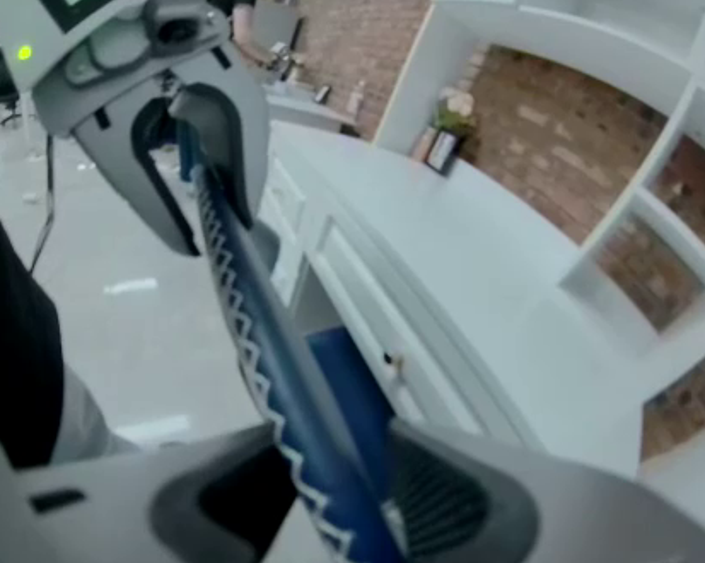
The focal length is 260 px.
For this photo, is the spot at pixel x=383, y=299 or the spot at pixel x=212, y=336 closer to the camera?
the spot at pixel x=383, y=299

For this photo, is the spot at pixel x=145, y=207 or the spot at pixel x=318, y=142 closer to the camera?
the spot at pixel x=145, y=207

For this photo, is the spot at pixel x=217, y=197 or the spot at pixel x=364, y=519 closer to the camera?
the spot at pixel x=364, y=519

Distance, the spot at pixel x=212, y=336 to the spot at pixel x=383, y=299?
approx. 83.2 centimeters

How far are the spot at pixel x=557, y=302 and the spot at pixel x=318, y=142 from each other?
approx. 64.6 centimeters

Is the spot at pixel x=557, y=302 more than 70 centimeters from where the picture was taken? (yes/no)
no

